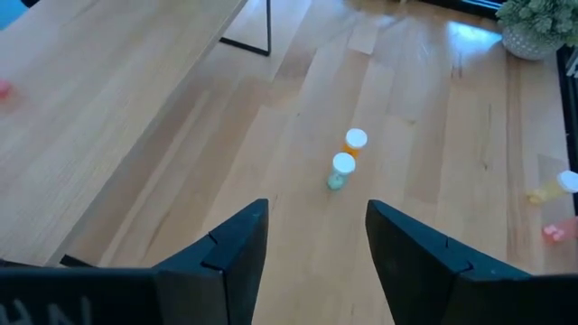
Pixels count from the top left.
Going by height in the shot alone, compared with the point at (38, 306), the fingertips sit higher.
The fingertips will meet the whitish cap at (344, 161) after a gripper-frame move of 53 mm to the right, 60 mm down and 237 mm forward.
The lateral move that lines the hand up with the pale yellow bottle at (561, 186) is 326 mm to the right.
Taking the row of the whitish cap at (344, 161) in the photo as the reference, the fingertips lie below it.
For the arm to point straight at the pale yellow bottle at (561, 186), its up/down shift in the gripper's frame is 93 mm down.
